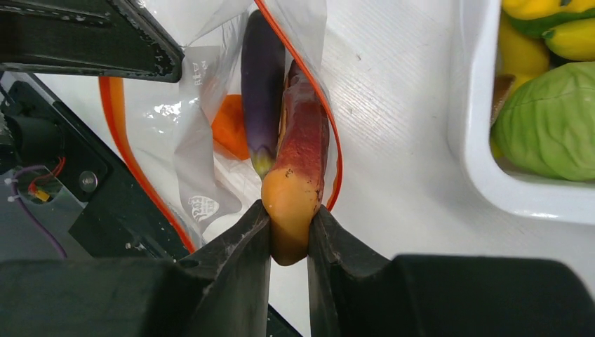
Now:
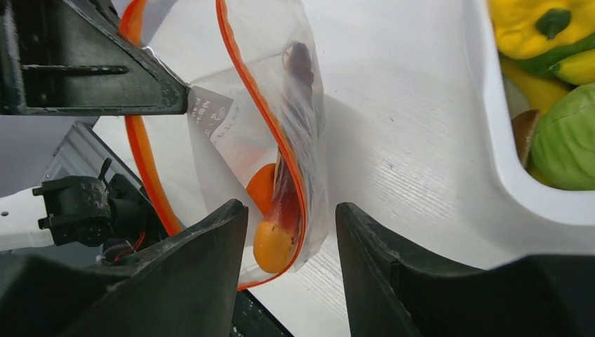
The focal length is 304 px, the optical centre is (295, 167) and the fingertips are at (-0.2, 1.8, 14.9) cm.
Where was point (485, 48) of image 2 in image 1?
[488, 3]
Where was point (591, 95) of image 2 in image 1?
[578, 80]
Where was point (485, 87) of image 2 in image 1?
[475, 54]
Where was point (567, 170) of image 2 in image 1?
[527, 154]
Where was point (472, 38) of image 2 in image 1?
out of view
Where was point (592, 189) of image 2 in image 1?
[542, 174]
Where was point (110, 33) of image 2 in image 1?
out of view
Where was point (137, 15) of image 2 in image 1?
out of view
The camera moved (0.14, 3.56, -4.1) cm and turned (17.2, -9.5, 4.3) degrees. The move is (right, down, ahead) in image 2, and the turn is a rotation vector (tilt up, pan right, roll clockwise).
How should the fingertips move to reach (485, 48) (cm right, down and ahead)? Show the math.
In image 1: (488, 3)
Lens distortion: small
Without the rotation = (488, 3) rotated by (-17.2, 9.5, -4.3) degrees = (528, 80)
Parallax in x = 528 − 485 = 43 px
Pixels from centre = 528 − 295 = 233 px
Depth = (focal length × move right − pixels from centre × move ahead) / parallax = (304 × 0.14 − 233 × (-4.1)) / 43 = (42.56 − (-955.3)) / 43 = 997.86 / 43 = 23.2 cm
Right of the camera ≈ 14.8 cm
Down from the camera ≈ -9.2 cm
Offset = (right, down, depth) − fingertips = (14.8, -9.2, 23.2) − (-0.2, 1.8, 14.9) = (15.0, -11.0, 8.3) cm
Is that point where the fingertips would close? no
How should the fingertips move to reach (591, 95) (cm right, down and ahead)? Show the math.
In image 1: (578, 80)
Lens distortion: small
Without the rotation = (578, 80) rotated by (-17.2, 9.5, -4.3) degrees = (664, 141)
Parallax in x = 664 − 591 = 73 px
Pixels from centre = 664 − 295 = 369 px
Depth = (focal length × move right − pixels from centre × move ahead) / parallax = (304 × 0.14 − 369 × (-4.1)) / 73 = (42.56 − (-1512.9)) / 73 = 1555.46 / 73 = 21.3 cm
Right of the camera ≈ 21.0 cm
Down from the camera ≈ -5.1 cm
Offset = (right, down, depth) − fingertips = (21.0, -5.1, 21.3) − (-0.2, 1.8, 14.9) = (21.2, -6.9, 6.4) cm
Is that point where the fingertips would close? no
